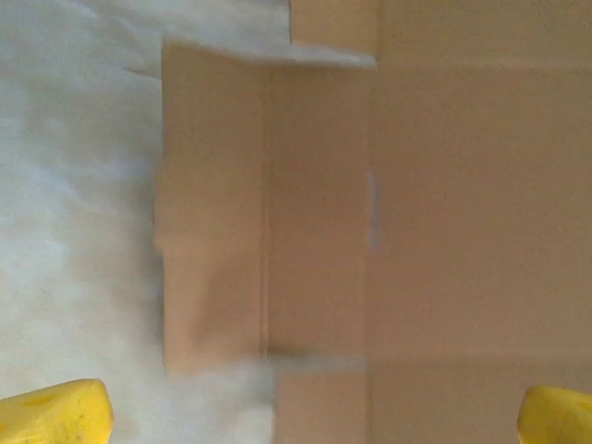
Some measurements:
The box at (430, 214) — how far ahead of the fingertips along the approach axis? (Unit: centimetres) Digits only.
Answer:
12.2
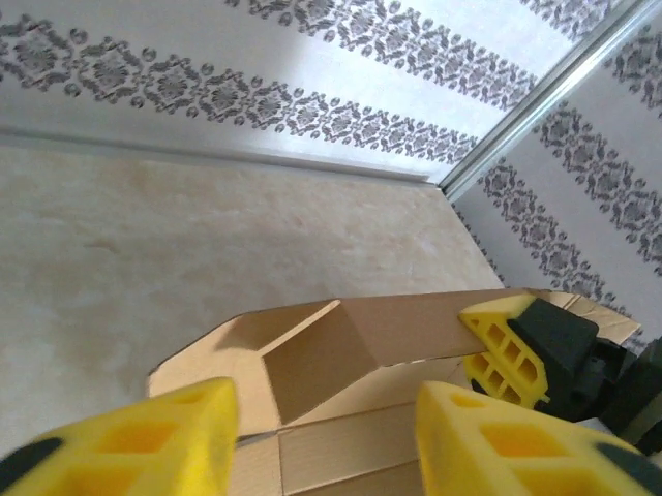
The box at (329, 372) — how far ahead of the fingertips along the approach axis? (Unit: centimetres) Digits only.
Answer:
8.8
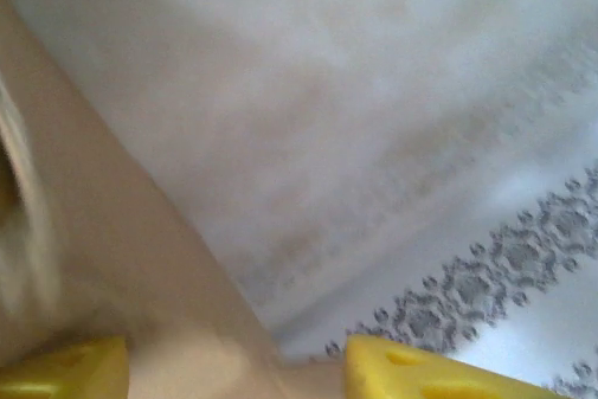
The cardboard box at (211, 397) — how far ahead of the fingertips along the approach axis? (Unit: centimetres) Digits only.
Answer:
4.7
